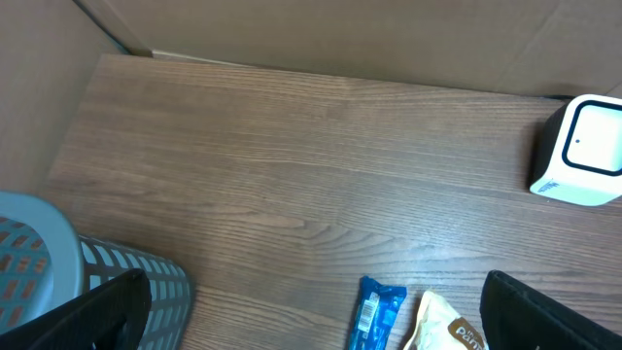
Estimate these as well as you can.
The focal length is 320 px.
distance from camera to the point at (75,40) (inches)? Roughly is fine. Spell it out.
Twenty-three inches
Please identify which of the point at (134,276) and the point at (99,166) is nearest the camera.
The point at (134,276)
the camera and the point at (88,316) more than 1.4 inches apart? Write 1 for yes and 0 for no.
1
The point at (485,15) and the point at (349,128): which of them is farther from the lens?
The point at (349,128)
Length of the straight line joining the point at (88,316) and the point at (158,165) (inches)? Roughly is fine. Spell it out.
Twenty-one inches
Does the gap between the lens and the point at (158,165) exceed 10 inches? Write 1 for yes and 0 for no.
1
